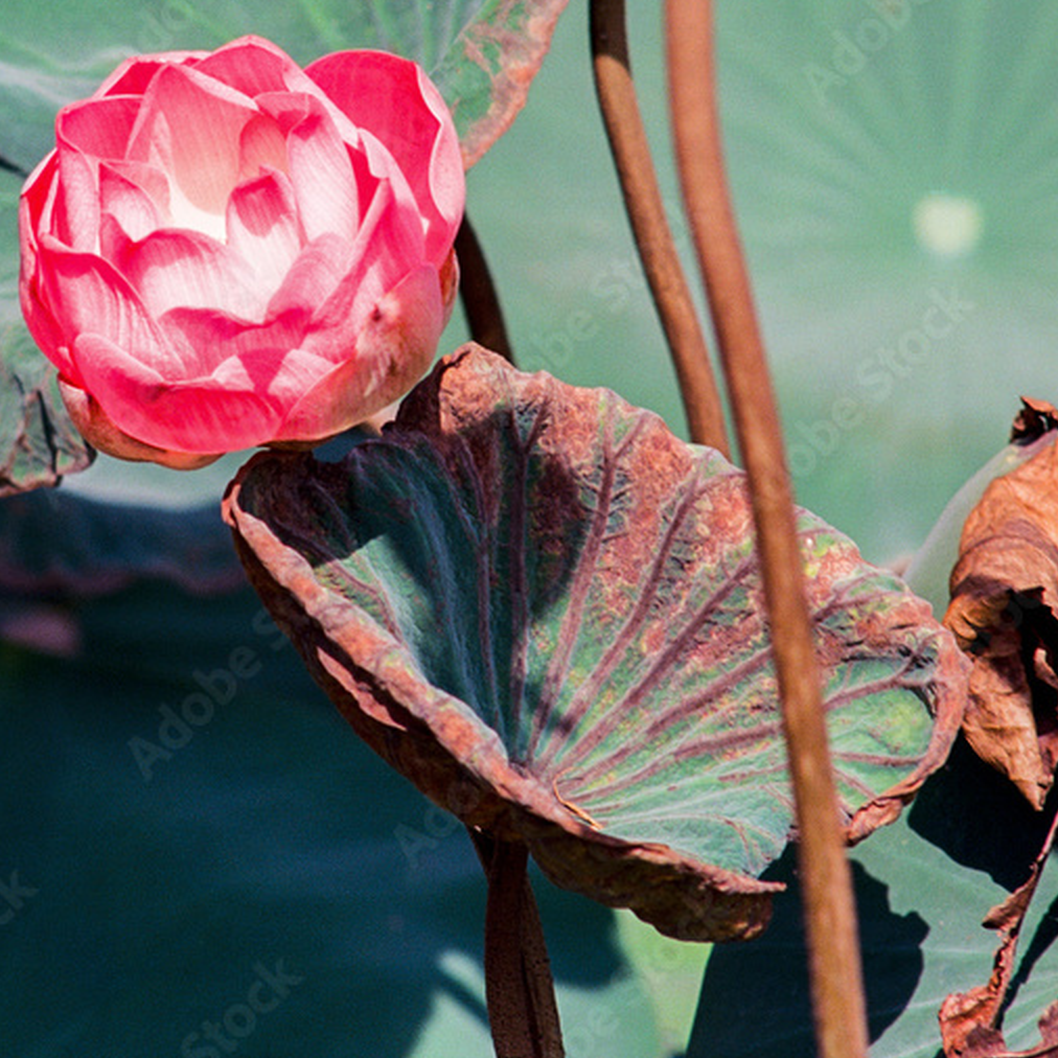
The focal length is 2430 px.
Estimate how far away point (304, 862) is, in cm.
86.3
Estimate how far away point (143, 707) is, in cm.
91.6
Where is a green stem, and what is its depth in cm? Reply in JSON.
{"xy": [640, 155], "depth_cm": 64.0}
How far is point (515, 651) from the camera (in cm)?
61.3
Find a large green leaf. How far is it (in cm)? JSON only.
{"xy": [584, 636], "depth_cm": 60.9}
